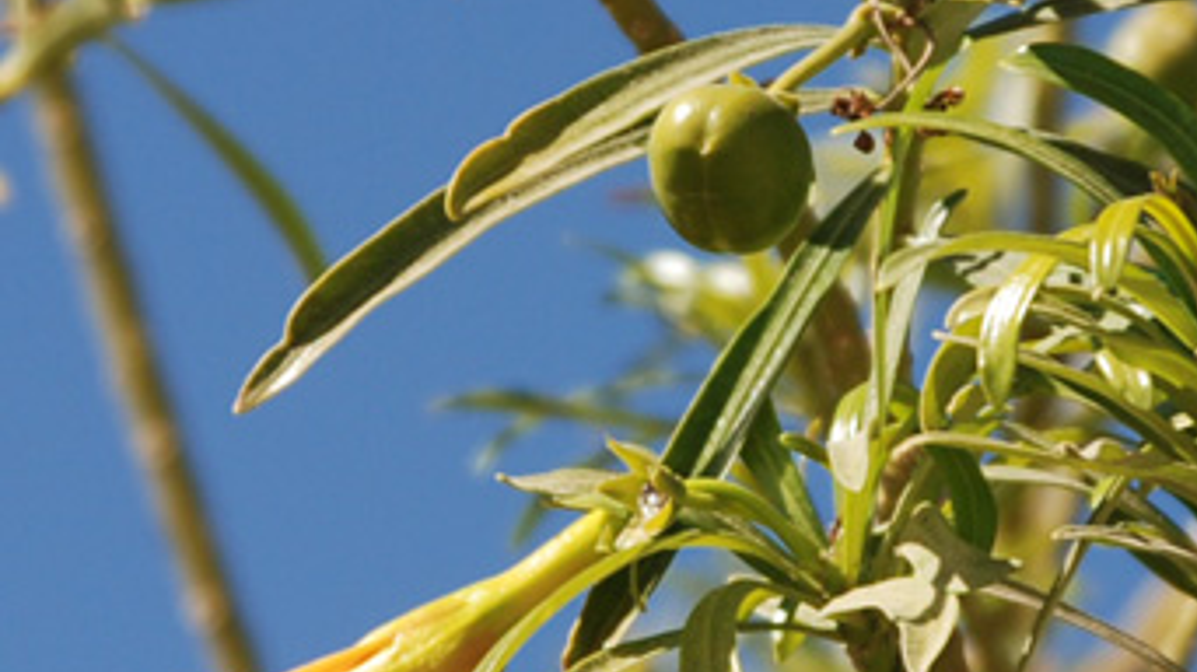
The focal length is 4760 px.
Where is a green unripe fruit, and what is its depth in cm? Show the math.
Position in the image: (729, 166)
Endpoints: (701, 92), (757, 246)
Span in the image = √((757 - 701)² + (246 - 92)²) = 164 px
True span ≈ 2.6 cm
Distance from the camera = focal length × true span / span in the image = 4760 × 2.6 / 164 = 75.5 cm
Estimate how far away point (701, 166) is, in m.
0.755
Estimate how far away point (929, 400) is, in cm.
75.4
